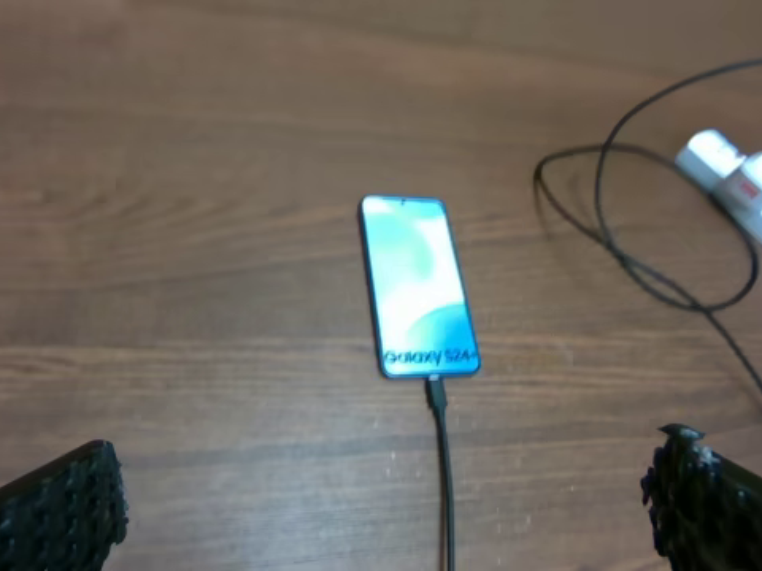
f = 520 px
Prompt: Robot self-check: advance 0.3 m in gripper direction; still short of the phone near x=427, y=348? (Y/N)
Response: N

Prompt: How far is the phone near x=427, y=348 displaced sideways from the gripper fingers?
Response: right by 0.041 m

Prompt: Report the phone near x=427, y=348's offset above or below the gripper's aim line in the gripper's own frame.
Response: down by 0.132 m

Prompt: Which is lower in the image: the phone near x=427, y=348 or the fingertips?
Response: the fingertips

